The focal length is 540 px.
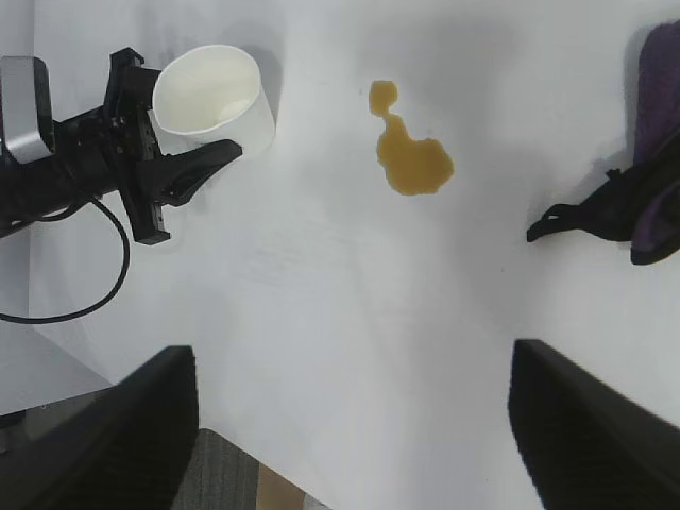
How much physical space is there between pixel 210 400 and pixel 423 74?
338 mm

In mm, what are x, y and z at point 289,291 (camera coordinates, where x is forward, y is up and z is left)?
(436, -39, 43)

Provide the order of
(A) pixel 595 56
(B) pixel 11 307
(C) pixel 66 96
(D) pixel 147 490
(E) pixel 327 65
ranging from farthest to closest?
(B) pixel 11 307, (C) pixel 66 96, (E) pixel 327 65, (A) pixel 595 56, (D) pixel 147 490

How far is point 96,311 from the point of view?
61.7cm

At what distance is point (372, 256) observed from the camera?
386 millimetres

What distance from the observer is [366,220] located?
1.274 ft

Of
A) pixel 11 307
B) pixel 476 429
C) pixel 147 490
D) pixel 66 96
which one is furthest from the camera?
pixel 11 307

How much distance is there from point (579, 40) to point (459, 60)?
7.1 centimetres

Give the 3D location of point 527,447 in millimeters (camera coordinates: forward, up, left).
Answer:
(112, -42, -38)

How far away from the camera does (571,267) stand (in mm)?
305

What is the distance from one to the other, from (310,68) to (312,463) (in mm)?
305

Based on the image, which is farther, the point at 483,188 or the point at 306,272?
the point at 306,272

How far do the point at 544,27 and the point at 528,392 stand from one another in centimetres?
26.2

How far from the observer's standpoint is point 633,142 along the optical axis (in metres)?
0.283

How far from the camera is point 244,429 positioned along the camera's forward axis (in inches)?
18.60

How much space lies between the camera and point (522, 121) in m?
0.319

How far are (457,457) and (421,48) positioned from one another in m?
0.265

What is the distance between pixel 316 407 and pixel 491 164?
0.742 ft

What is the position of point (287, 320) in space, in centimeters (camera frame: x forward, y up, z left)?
(43.8, -6.3, 4.5)

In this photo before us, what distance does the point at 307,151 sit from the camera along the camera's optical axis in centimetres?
42.0

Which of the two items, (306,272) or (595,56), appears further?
(306,272)

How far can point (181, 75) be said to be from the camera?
39.4 centimetres

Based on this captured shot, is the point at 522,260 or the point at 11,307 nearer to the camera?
the point at 522,260
